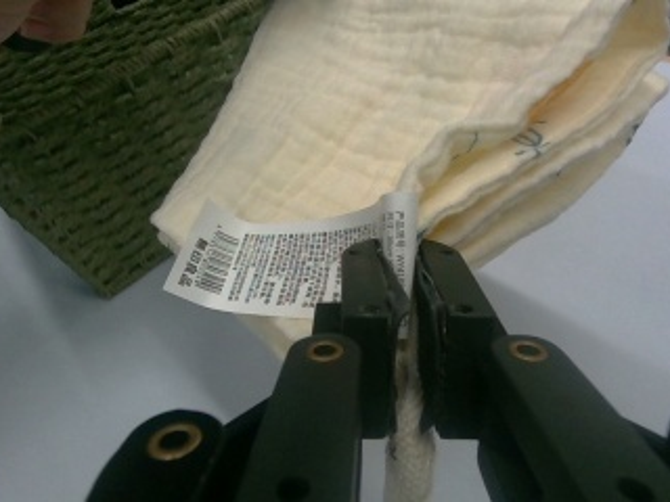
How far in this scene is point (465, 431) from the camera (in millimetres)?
76

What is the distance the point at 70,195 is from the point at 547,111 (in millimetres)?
240

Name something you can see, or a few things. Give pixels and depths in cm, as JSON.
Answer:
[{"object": "white care label", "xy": [271, 268], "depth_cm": 13.7}]

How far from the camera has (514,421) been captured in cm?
5.8

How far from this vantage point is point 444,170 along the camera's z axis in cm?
10.9

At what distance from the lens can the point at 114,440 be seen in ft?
0.782

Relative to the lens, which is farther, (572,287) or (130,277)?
(130,277)

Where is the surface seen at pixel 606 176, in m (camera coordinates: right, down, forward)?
(0.169, -0.046, 0.274)

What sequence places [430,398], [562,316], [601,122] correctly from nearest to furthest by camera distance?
[430,398] → [601,122] → [562,316]

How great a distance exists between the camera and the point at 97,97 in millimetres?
234

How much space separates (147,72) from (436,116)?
6.85 inches

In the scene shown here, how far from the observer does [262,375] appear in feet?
0.796

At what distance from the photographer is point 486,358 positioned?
7.0cm

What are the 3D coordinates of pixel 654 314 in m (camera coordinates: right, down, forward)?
(0.155, 0.031, 0.213)

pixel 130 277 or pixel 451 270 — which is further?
pixel 130 277

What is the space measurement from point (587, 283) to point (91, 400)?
0.276 m

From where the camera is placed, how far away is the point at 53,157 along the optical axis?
0.236 meters

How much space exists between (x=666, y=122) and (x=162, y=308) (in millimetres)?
350
